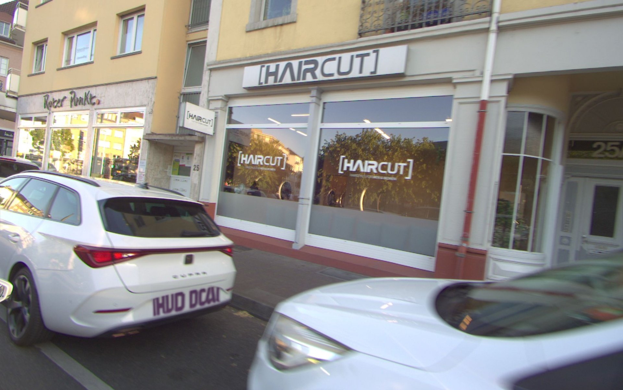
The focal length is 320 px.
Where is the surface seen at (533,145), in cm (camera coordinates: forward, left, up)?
(884, -608, 154)

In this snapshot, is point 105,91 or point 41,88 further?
point 41,88

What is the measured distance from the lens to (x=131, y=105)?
10.6 metres

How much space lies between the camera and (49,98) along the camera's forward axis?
1382 cm

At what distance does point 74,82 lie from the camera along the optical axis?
41.8 feet

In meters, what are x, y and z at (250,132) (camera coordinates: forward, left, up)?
(9.91, 1.95, 2.12)

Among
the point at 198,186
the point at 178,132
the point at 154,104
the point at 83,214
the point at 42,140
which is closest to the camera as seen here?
the point at 83,214

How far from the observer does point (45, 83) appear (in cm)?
1391

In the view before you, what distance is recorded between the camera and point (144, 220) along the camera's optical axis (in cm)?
286

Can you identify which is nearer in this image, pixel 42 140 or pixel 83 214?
pixel 83 214

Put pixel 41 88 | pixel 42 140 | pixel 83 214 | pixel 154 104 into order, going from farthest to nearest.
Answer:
pixel 42 140, pixel 41 88, pixel 154 104, pixel 83 214

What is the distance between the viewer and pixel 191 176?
10226 mm

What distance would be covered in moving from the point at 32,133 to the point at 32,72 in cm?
280

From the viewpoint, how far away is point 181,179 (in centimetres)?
1045

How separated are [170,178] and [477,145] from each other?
30.3 feet

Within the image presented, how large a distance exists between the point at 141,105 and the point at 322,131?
6478 millimetres

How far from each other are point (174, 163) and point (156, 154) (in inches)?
25.0

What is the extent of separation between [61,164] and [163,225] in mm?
15020

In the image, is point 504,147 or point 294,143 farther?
point 294,143

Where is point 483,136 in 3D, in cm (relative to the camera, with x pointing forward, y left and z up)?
(522, -279, 105)

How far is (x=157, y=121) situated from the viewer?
10.1m

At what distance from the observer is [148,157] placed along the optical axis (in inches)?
394

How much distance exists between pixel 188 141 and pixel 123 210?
6.71 m
